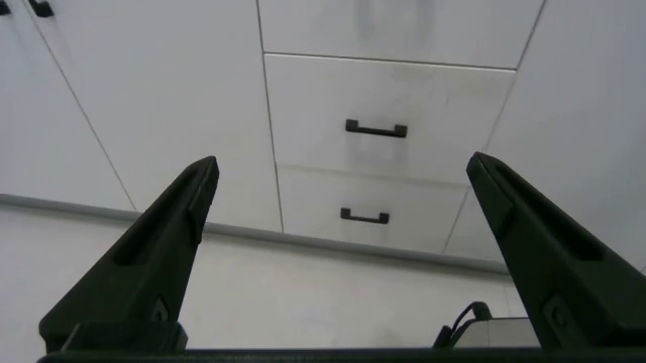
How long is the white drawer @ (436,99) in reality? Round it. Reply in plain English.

Physically, the white drawer @ (436,99) is about 36 cm in length.

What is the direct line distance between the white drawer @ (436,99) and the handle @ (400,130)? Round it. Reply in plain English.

The distance of the white drawer @ (436,99) from the handle @ (400,130) is about 7 cm.

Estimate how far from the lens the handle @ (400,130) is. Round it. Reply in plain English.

Seen from the camera, the handle @ (400,130) lies at a depth of 53 cm.

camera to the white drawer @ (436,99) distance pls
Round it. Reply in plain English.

The scene depth at the white drawer @ (436,99) is 50 cm.

